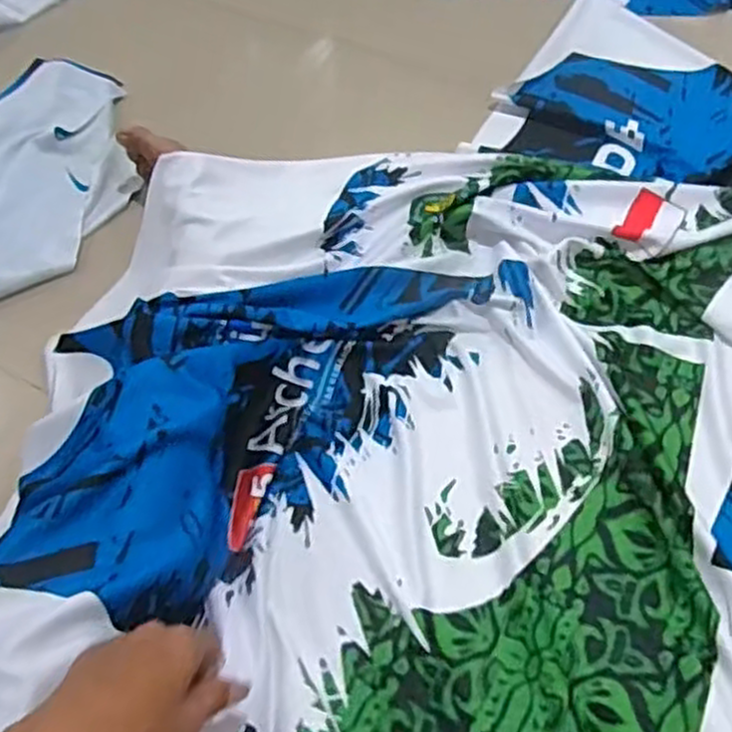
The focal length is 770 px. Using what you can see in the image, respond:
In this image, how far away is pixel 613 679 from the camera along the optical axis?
1.897ft

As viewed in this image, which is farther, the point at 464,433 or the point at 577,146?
the point at 577,146

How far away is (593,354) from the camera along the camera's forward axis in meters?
0.710

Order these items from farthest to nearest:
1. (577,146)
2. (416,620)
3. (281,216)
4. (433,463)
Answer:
(577,146) > (281,216) > (433,463) > (416,620)

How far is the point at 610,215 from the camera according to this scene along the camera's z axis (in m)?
0.795

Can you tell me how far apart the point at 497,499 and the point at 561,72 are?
2.067 feet

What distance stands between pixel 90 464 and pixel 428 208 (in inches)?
16.75

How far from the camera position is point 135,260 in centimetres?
82.6

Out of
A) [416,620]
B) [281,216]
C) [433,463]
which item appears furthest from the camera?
[281,216]

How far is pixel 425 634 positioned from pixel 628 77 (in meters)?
0.764

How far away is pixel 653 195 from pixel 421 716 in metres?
0.554

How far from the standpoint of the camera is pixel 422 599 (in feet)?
2.014

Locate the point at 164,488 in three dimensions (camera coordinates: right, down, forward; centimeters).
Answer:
(-15.7, 9.4, 61.4)

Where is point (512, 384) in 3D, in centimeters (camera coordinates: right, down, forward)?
(13.5, 1.6, 71.0)

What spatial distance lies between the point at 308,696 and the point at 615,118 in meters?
0.725

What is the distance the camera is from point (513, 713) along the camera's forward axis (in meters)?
0.571

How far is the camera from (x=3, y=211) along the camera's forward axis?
0.911m

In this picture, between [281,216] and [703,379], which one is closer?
[703,379]

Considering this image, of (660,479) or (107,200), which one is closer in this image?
(660,479)

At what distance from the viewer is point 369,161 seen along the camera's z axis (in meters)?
0.871

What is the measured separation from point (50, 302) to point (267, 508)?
38.2 centimetres

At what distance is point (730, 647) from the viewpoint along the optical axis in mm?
571

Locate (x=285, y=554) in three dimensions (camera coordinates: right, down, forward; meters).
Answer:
(-0.065, 0.149, 0.638)
